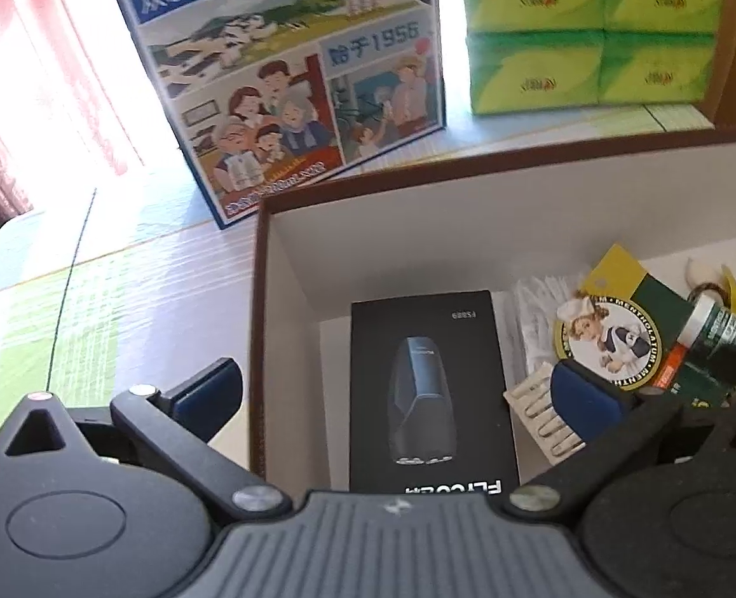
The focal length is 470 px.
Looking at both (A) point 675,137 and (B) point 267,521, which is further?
(A) point 675,137

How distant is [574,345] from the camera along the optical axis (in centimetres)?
24.1

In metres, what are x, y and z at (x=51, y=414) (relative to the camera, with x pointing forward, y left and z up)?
(0.079, 0.065, -0.025)

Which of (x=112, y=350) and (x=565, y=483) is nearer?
(x=565, y=483)

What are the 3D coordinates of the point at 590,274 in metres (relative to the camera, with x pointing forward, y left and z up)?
(0.264, -0.134, 0.013)

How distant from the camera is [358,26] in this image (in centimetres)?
30.3

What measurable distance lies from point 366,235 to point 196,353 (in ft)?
0.530

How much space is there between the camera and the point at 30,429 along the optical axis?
7.6 cm

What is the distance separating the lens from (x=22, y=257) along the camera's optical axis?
415 mm

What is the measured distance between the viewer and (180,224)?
1.317ft

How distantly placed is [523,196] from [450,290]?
0.256ft

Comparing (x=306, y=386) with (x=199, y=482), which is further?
(x=306, y=386)

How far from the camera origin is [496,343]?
0.245 metres

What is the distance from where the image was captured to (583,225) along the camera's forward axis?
262 mm

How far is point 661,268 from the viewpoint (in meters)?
0.295

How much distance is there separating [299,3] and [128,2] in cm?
11.5

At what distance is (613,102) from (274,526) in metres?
0.481

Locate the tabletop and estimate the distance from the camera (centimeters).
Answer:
(109, 250), 39.8 centimeters

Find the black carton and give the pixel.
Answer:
(433,389)
